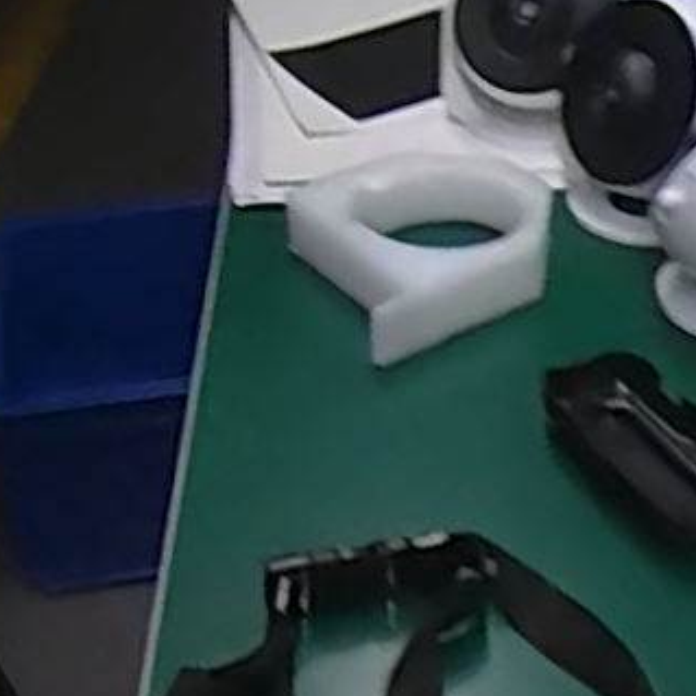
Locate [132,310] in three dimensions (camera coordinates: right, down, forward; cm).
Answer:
(-28.1, -4.8, 161.1)

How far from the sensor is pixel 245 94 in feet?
2.79

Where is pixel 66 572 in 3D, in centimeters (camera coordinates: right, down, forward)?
(-34.6, 27.7, 151.9)

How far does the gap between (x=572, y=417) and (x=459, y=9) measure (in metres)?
0.32

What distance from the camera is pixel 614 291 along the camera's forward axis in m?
0.67

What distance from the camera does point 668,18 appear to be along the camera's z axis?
2.172ft

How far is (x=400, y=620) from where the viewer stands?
486 millimetres

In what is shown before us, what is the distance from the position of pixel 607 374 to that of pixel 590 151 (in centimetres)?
15.6

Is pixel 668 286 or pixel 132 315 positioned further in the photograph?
pixel 132 315

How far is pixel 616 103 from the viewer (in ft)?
2.18

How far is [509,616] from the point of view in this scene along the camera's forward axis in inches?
19.38

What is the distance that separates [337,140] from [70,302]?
872 mm

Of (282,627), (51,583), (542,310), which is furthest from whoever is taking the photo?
(51,583)

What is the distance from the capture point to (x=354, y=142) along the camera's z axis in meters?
0.82

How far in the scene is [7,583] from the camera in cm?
151.9

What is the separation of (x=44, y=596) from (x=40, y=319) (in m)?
0.36

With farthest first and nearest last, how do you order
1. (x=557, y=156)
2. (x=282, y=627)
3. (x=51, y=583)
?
(x=51, y=583) > (x=557, y=156) > (x=282, y=627)

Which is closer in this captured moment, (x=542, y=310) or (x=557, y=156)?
(x=542, y=310)

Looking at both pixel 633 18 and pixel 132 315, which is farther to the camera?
pixel 132 315

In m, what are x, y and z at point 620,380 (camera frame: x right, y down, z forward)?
(0.124, 0.015, 0.579)

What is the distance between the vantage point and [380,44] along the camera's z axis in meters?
0.93

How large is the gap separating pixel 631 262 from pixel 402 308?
14.2 centimetres

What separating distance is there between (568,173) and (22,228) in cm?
109.1
